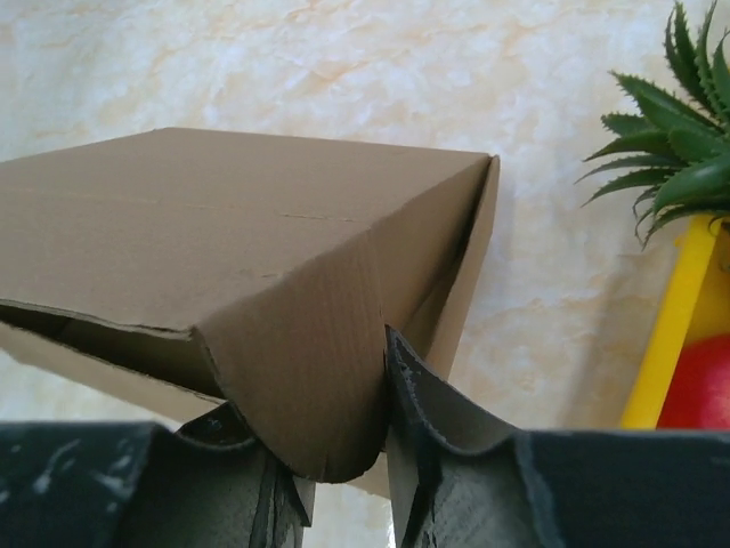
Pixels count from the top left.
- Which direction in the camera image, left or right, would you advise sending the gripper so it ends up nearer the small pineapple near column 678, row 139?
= right
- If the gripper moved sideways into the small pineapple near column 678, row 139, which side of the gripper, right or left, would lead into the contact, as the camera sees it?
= right
